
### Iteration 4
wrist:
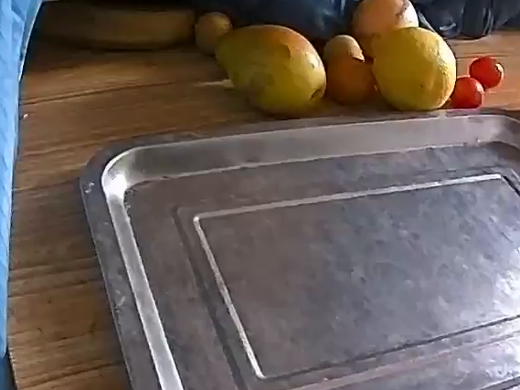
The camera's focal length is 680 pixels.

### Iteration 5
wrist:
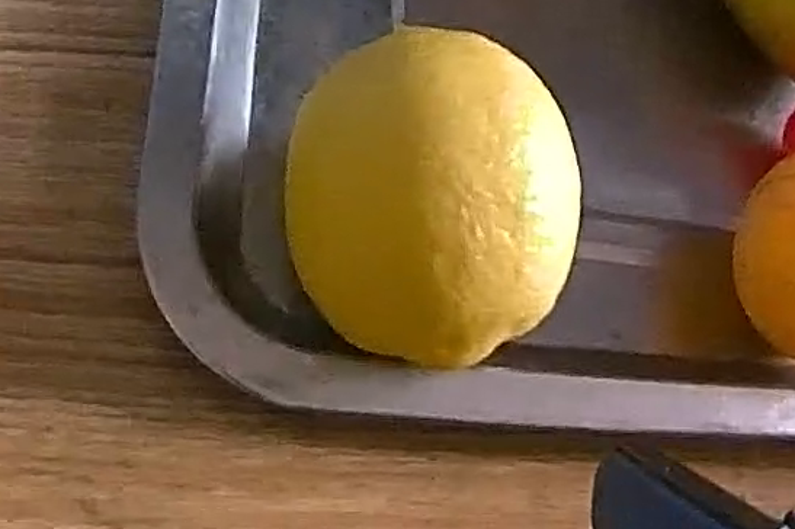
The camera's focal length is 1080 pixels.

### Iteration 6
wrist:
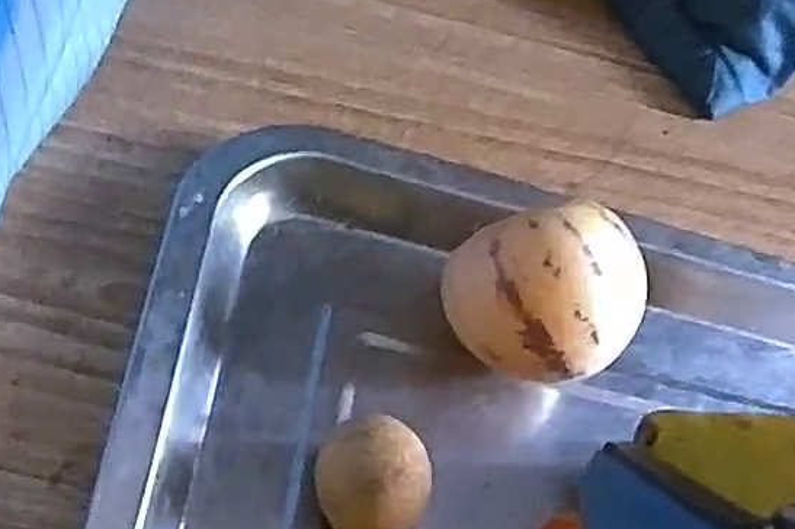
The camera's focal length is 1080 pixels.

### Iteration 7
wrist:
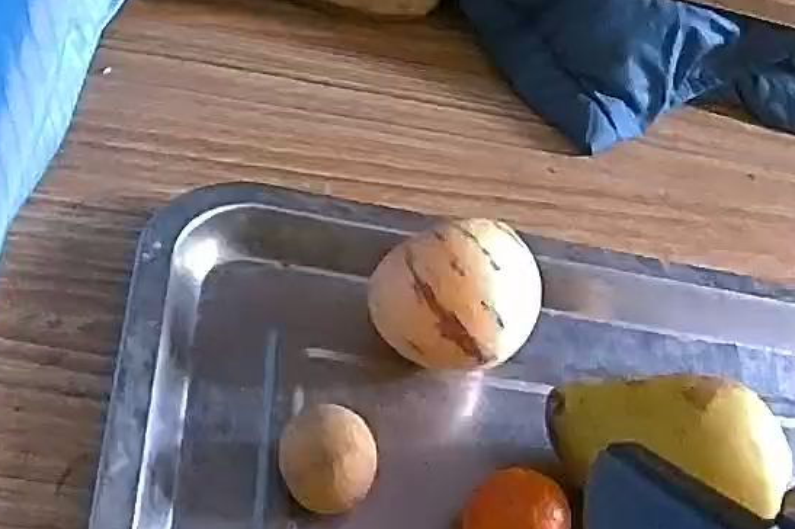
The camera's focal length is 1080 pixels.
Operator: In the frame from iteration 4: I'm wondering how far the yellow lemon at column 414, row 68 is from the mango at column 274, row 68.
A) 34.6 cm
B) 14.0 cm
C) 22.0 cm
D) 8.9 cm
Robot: D
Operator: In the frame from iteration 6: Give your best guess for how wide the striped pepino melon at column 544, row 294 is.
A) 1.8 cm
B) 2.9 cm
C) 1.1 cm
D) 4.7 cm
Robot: D
